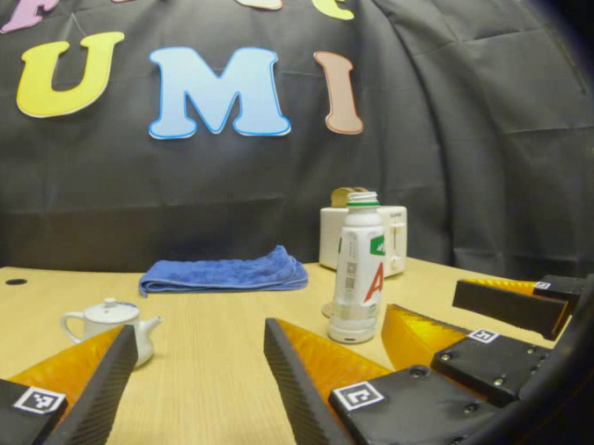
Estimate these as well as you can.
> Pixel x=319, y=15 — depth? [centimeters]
80.4 centimeters
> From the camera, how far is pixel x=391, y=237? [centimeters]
59.0 centimeters
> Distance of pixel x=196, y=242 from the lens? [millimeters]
688 millimeters
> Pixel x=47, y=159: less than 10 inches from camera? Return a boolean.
False
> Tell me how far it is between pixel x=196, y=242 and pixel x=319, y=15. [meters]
1.028 meters
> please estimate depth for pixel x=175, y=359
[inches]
11.2 inches
